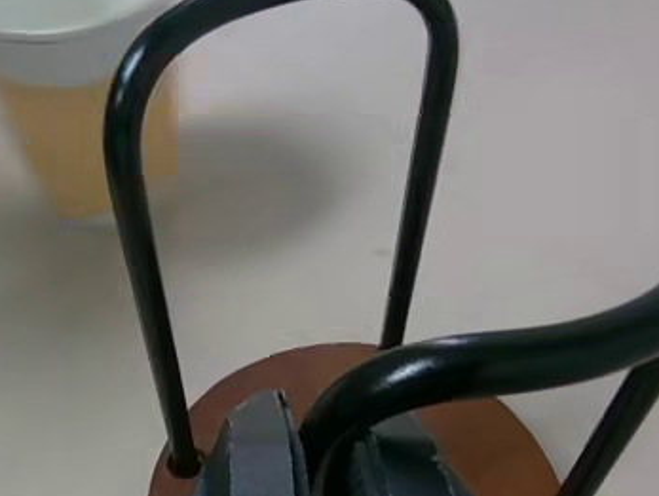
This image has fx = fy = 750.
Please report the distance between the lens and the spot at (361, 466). 7.5 centimetres
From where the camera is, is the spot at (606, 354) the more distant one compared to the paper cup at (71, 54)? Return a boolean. false
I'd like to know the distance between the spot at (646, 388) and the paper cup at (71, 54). 17.6 centimetres
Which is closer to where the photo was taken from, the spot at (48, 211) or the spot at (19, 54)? the spot at (19, 54)
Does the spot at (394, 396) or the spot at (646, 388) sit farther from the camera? the spot at (646, 388)
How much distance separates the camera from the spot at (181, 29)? 10.2 centimetres
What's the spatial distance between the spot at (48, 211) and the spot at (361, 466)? 23.1 centimetres
